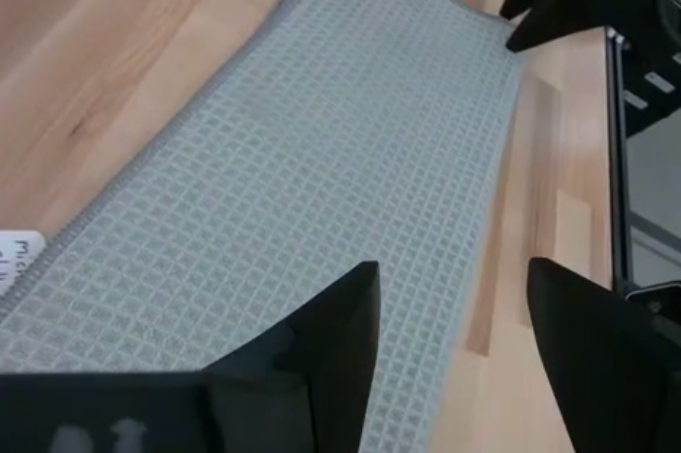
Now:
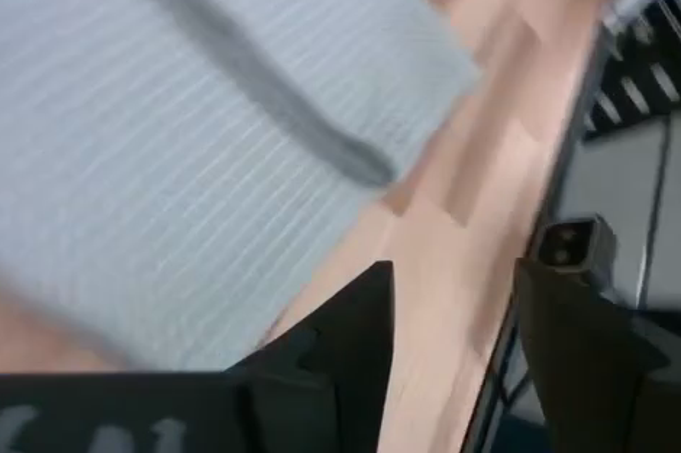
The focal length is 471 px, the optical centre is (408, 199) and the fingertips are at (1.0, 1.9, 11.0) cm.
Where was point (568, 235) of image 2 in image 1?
[658, 307]
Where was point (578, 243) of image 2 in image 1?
[672, 315]
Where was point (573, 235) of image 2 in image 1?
[662, 307]
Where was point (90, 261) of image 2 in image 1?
out of view
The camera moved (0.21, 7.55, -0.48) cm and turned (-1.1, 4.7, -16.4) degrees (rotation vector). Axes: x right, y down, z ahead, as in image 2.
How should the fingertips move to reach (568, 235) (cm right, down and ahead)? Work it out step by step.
Match in image 1: (658, 307)
Lens distortion: small
With the camera's turn undone = (658, 307) rotated by (1.1, -4.7, 16.4) degrees = (573, 352)
Shift in y = 352 - 235 = 117 px
Pixels from centre = 352 - 199 = 153 px
Depth = (focal length * move down - pixels from centre * move ahead) / shift = (471 * 7.55 - 153 * (-0.48)) / 117 = (3556.05 - (-73.44)) / 117 = 3629.49 / 117 = 31.0 cm
Right of the camera = (x - centre x) * depth / focal length = (568 - 408) * 31.0 / 471 = 10.5 cm
Down from the camera = (y - centre y) * depth / focal length = (235 - 199) * 31.0 / 471 = 2.4 cm
From the fingertips = (right, down, depth) - fingertips = (10.5, 2.4, 31.0) - (1.0, 1.9, 11.0) = (9.5, 0.5, 20.0) cm
If I closed now, would that point be between the fingertips? no
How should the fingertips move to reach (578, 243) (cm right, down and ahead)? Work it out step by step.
Match in image 1: (672, 315)
Lens distortion: small
With the camera's turn undone = (672, 315) rotated by (1.1, -4.7, 16.4) degrees = (583, 363)
Shift in y = 363 - 243 = 120 px
Pixels from centre = 363 - 199 = 164 px
Depth = (focal length * move down - pixels from centre * move ahead) / shift = (471 * 7.55 - 164 * (-0.48)) / 120 = (3556.05 - (-78.72)) / 120 = 3634.77 / 120 = 30.3 cm
Right of the camera = (x - centre x) * depth / focal length = (578 - 408) * 30.3 / 471 = 10.9 cm
Down from the camera = (y - centre y) * depth / focal length = (243 - 199) * 30.3 / 471 = 2.8 cm
From the fingertips = (right, down, depth) - fingertips = (10.9, 2.8, 30.3) - (1.0, 1.9, 11.0) = (9.9, 0.9, 19.3) cm
If I closed now, would that point be between the fingertips? no
